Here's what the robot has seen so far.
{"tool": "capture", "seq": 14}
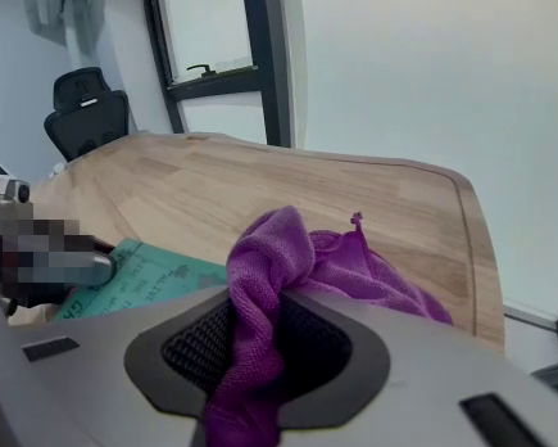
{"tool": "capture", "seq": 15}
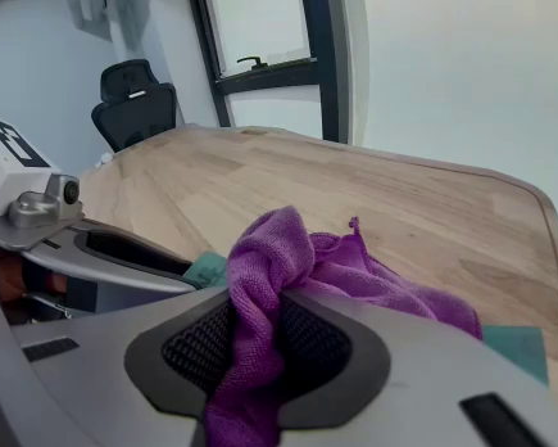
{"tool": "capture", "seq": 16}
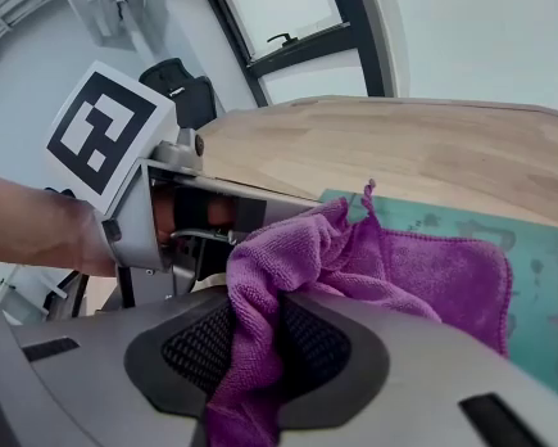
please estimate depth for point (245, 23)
about 0.807 m
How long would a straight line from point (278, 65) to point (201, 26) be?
about 0.587 m
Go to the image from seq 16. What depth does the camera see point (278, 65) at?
about 0.902 m
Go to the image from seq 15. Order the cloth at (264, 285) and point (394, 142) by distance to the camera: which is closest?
the cloth at (264, 285)
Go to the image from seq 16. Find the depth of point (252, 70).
about 1.060 m
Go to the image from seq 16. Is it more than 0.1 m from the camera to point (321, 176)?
yes
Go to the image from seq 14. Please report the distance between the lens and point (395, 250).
about 0.181 m
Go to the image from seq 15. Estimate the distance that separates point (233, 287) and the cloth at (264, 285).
about 0.015 m
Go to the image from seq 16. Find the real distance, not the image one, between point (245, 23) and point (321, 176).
about 1.299 m
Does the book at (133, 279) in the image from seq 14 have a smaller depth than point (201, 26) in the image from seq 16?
yes
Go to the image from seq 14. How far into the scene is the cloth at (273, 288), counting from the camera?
about 0.099 m
